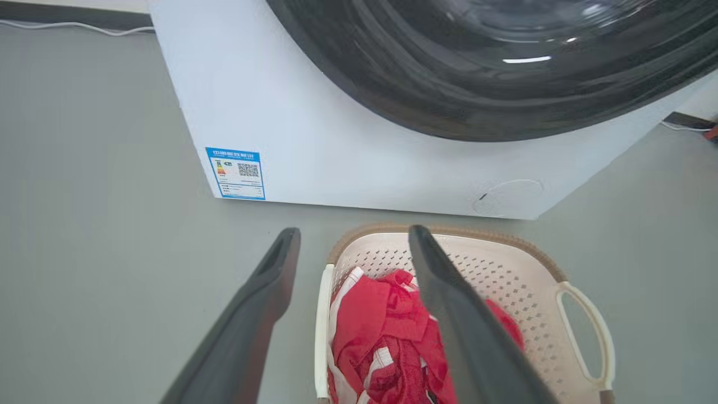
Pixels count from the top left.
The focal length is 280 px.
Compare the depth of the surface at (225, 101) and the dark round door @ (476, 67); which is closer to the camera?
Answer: The dark round door @ (476, 67)
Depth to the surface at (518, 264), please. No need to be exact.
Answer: 365 millimetres
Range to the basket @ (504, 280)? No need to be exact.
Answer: 385 millimetres
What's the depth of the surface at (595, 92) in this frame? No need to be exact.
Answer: 268 millimetres
